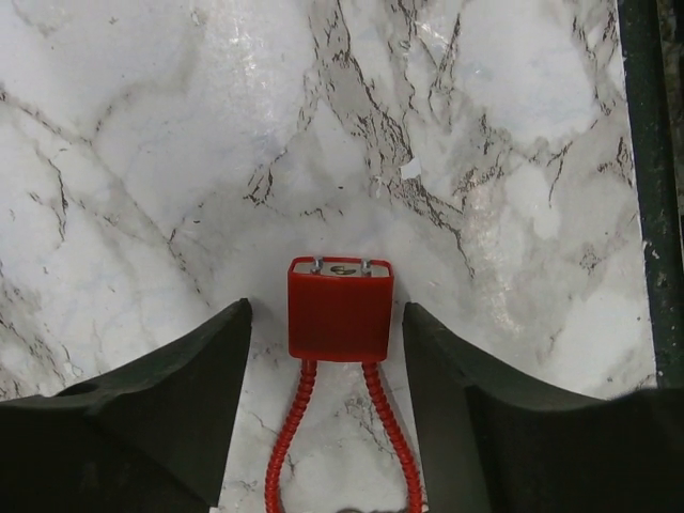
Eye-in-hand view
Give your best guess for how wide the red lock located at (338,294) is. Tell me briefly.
I'd say 34 mm.
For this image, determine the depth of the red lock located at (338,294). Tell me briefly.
137 mm from the camera.
